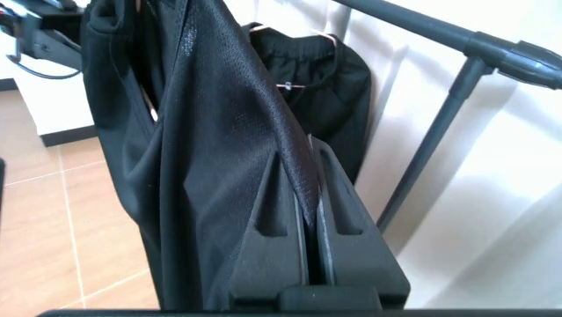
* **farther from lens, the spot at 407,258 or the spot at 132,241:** spot at 132,241
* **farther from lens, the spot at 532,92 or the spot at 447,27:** spot at 532,92
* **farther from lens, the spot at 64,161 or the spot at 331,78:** spot at 64,161
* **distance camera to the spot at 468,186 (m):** 0.547
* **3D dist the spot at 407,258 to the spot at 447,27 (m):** 0.576
